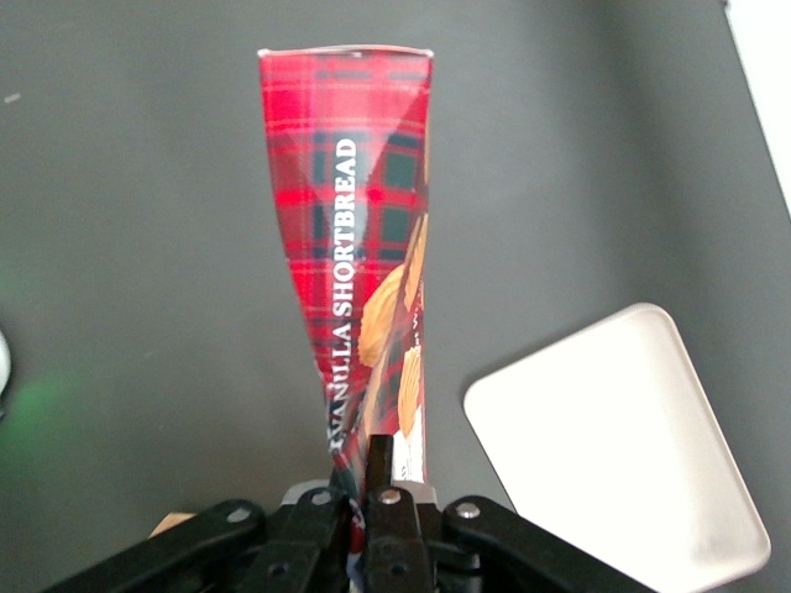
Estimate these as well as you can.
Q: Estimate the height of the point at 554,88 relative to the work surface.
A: Its height is 0 mm.
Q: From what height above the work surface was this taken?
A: The camera is at 570 mm.
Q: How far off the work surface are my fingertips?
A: The tips are 419 mm up.
